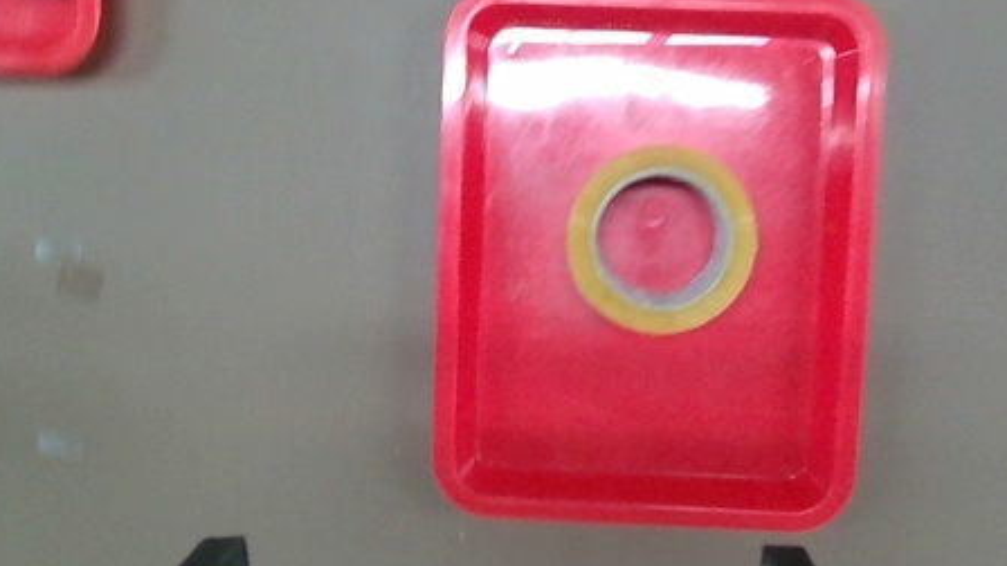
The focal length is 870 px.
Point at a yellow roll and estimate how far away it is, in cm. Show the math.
Position in the image: (650, 313)
Edge pixels: (567, 240), (756, 240)
Size in pixels = 756 - 567 = 189 px
Actual size ≈ 11.9 cm
Depth = focal length × actual size / size in pixels = 870 × 11.9 / 189 = 54.8 cm
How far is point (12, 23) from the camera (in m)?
0.554
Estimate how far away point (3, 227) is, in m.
0.572
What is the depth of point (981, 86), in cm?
54.7
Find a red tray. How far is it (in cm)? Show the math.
Position in the image: (601, 396)
Edge pixels: (441, 246), (868, 263)
Size in pixels = √((868 - 441)² + (263 - 246)²) = 427 px
Actual size ≈ 26.2 cm
Depth = focal length × actual size / size in pixels = 870 × 26.2 / 427 = 53.4 cm
